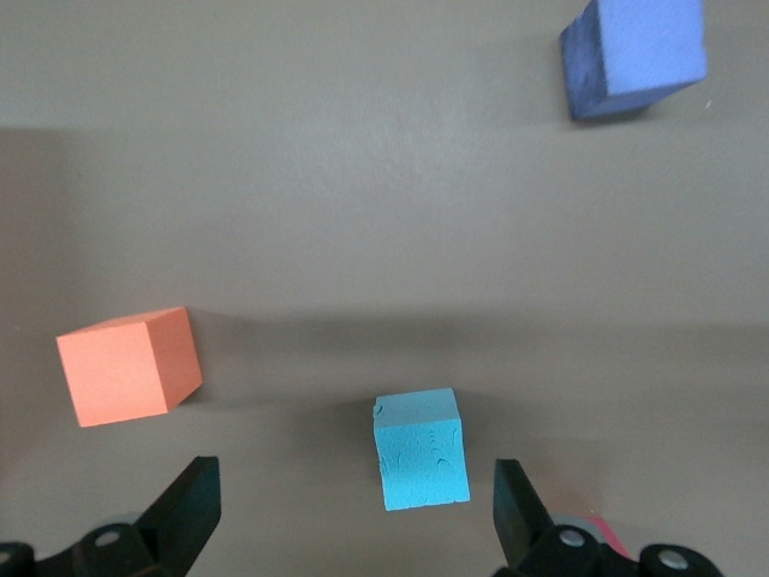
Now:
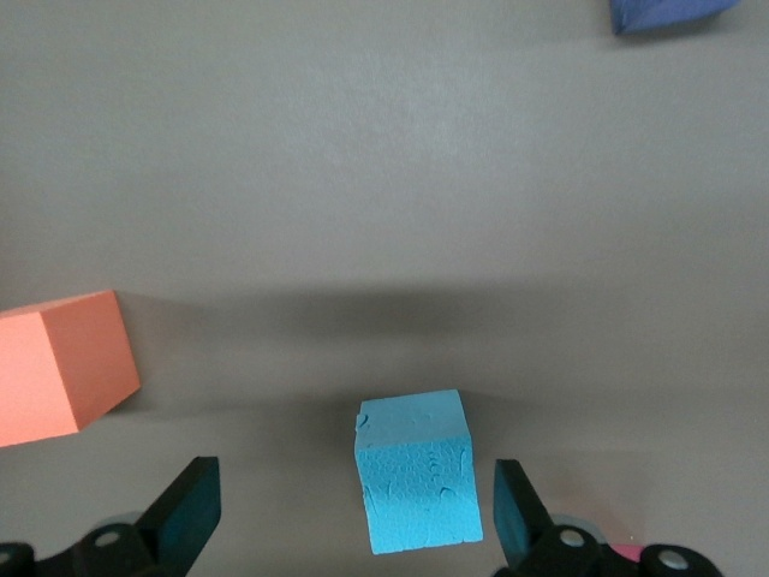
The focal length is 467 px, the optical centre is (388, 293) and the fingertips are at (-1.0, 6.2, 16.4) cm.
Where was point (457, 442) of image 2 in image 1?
[450, 425]
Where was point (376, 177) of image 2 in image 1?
[391, 222]
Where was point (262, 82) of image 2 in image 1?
[305, 150]
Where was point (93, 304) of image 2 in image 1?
[172, 317]
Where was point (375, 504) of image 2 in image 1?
[388, 470]
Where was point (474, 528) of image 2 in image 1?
[462, 491]
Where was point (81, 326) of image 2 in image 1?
[165, 333]
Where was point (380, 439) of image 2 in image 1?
[392, 421]
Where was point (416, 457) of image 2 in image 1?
[420, 435]
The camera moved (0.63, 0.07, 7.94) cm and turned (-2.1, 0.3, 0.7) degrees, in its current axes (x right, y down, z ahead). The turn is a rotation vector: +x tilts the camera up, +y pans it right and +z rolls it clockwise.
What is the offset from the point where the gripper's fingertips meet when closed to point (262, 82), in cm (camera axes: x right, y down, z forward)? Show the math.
In image 1: (305, 150)
Lens distortion: small
Corrected for the turn = (305, 150) rotated by (2.1, -0.3, -0.7) degrees = (300, 132)
Shift in y = 132 − 82 = 50 px
Pixels from centre = 132 − 293 = -161 px
Depth = (focal length × move down − pixels from centre × move ahead) ÷ shift = (467 × 0.07 − (-161) × 7.94) ÷ 50 = (32.69 − (-1278.34)) ÷ 50 = 1311.03 ÷ 50 = 26.2 cm
Right of the camera ≈ -7.1 cm
Down from the camera ≈ -12.0 cm
Offset = (right, down, depth) − fingertips = (-7.1, -12.0, 26.2) − (-1.0, 6.2, 16.4) = (-6.1, -18.2, 9.8) cm
Is that point where the fingertips would close? no
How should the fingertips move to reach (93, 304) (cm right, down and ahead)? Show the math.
In image 1: (172, 317)
Lens distortion: small
Corrected for the turn = (172, 317) rotated by (2.1, -0.3, -0.7) degrees = (170, 303)
Shift in x = 170 − 93 = 77 px
Pixels from centre = 170 − 388 = -218 px
Depth = (focal length × move right − pixels from centre × move ahead) ÷ shift = (467 × 0.63 − (-218) × 7.94) ÷ 77 = (294.21 − (-1730.92)) ÷ 77 = 2025.13 ÷ 77 = 26.3 cm
Right of the camera ≈ -16.8 cm
Down from the camera ≈ 0.6 cm
Offset = (right, down, depth) − fingertips = (-16.8, 0.6, 26.3) − (-1.0, 6.2, 16.4) = (-15.8, -5.6, 9.9) cm
Is that point where the fingertips would close? no
